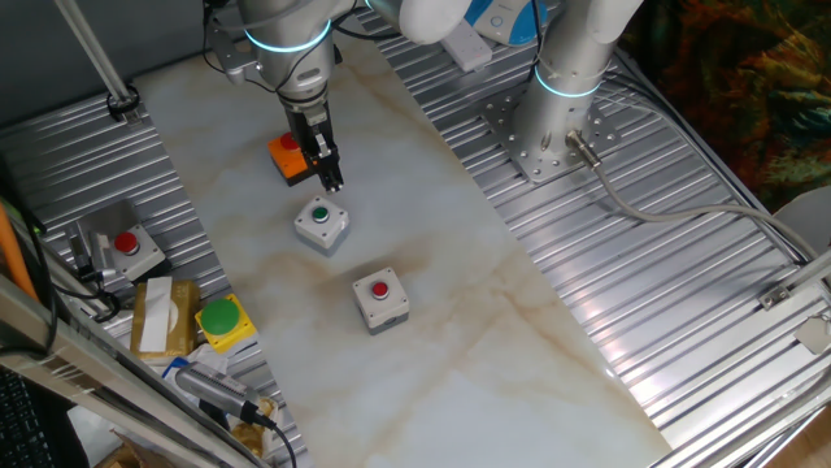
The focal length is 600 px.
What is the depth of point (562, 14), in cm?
96.8
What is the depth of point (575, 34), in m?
0.964
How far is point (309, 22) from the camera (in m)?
0.660
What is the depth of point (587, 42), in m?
0.967
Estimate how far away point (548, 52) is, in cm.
103.1
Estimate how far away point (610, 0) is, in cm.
87.7
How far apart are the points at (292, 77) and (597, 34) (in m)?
0.509
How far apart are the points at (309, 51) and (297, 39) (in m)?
0.029
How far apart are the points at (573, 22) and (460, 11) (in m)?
0.376
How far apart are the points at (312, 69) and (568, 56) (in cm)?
48.6
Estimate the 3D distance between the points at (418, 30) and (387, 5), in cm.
4.2
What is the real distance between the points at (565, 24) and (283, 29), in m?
0.514
